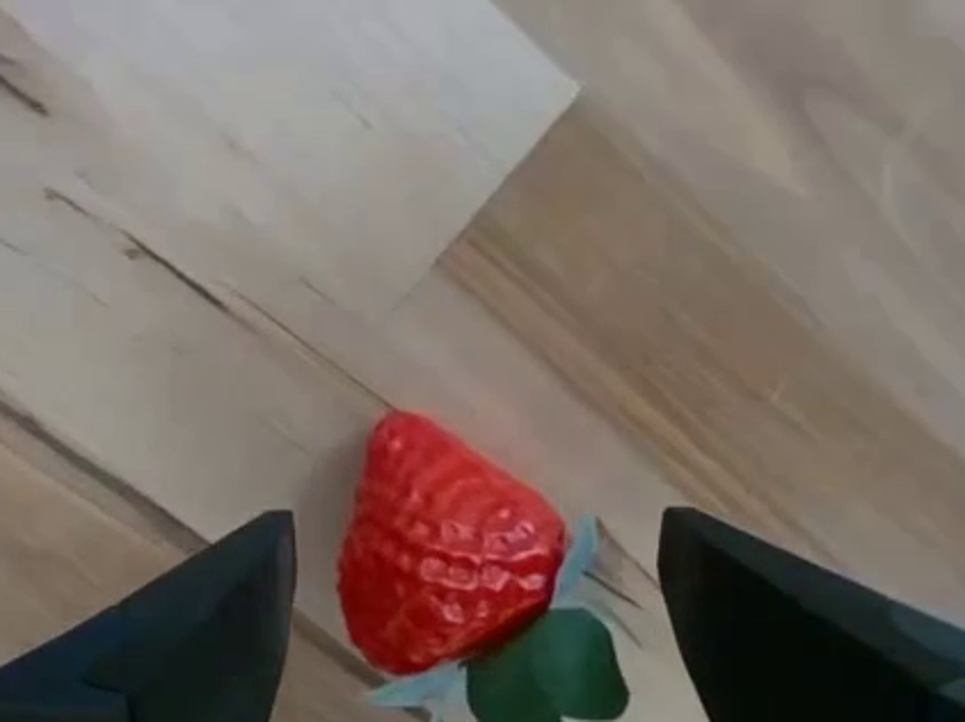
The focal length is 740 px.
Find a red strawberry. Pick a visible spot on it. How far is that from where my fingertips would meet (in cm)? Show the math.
Where the fingertips would meet: pixel (487, 543), depth: about 10.9 cm
Red strawberry: pixel (456, 535), depth: about 9.1 cm
Ahead = object depth - fingertip depth = 9.1 - 10.9 = -1.8 cm
Right of the fingertips: about -0.6 cm
Down from the fingertips: about -0.4 cm
Total distance = sqrt(ahead^2 + right^2 + down^2) = sqrt((-1.8)^2 + (-0.6)^2 + (-0.4)^2) = 1.9 cm
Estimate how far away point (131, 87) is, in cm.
10.2
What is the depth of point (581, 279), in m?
0.106
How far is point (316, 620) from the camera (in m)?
0.121
